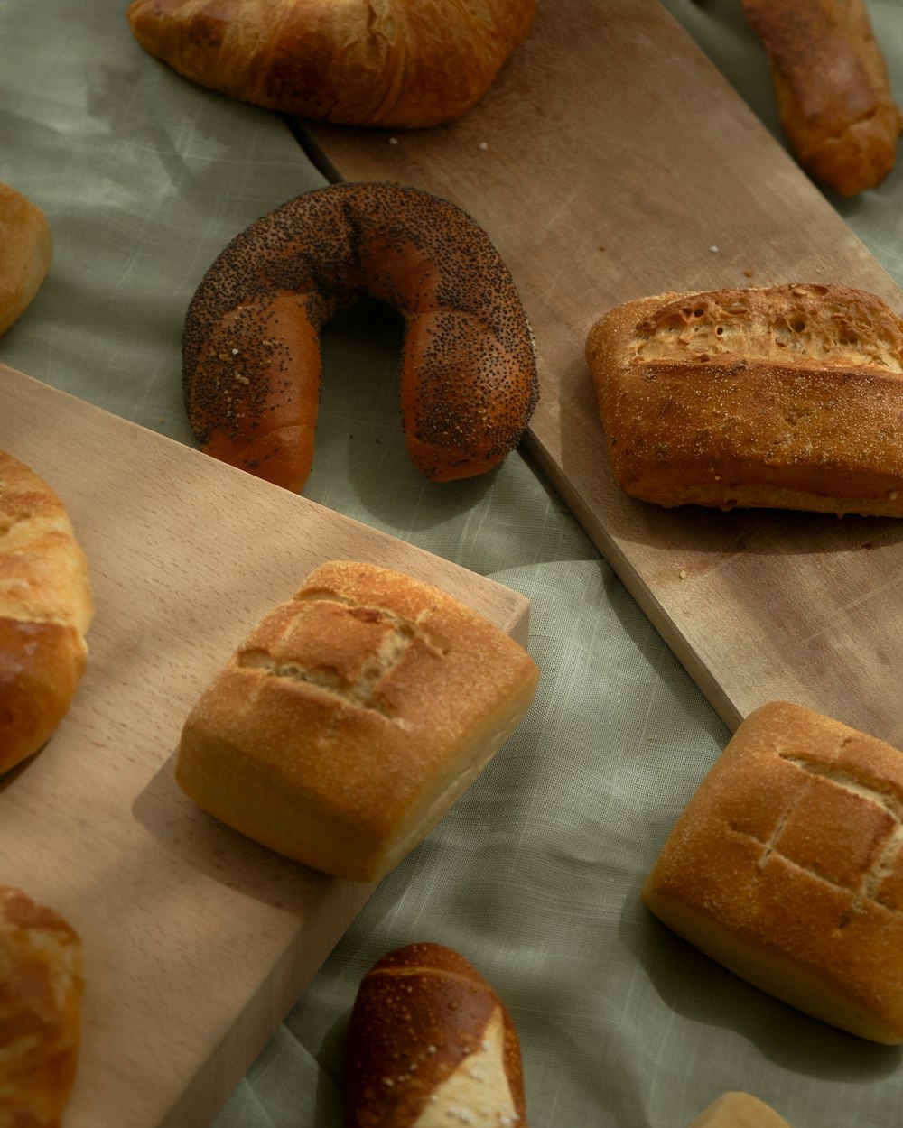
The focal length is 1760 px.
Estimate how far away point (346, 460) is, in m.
0.617
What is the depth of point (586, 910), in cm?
52.7
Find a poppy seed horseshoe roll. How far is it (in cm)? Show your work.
Location: (329, 278)
Edge pixels: (183, 335), (528, 325)
Apparent span = √((528 - 183)² + (335 - 325)²) = 345 px
Real span ≈ 11.8 cm
Distance from the camera = focal length · real span / apparent span = 1760 · 11.8 / 345 = 60.2 cm
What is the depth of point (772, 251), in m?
0.663
